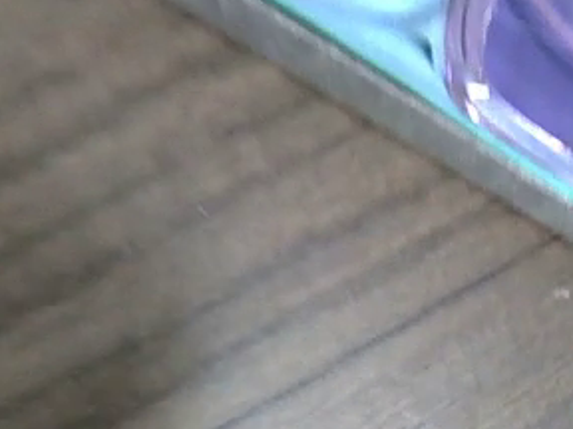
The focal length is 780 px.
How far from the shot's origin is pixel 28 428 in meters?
0.122

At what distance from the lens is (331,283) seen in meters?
0.143

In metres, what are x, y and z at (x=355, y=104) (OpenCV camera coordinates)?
(0.012, -0.020, 0.140)

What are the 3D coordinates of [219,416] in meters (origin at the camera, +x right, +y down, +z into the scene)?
(-0.012, 0.035, 0.134)

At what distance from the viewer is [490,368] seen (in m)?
0.155

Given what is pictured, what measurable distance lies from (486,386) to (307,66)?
7.2 cm

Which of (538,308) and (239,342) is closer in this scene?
(239,342)

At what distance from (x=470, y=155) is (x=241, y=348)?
54 millimetres

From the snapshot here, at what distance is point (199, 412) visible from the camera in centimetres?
13.3

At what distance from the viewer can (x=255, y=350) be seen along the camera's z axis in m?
0.137

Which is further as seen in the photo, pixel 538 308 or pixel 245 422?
pixel 538 308

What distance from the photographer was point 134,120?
13.1 cm

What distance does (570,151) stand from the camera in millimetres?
155

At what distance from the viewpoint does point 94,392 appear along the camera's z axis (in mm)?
127

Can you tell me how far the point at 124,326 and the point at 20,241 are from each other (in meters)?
0.022

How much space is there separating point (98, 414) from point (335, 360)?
44 millimetres

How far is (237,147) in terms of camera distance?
0.137 meters

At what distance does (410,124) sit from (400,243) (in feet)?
0.077

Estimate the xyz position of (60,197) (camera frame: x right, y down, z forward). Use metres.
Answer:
(-0.037, -0.003, 0.126)

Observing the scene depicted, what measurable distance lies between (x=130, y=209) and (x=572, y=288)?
0.304 ft
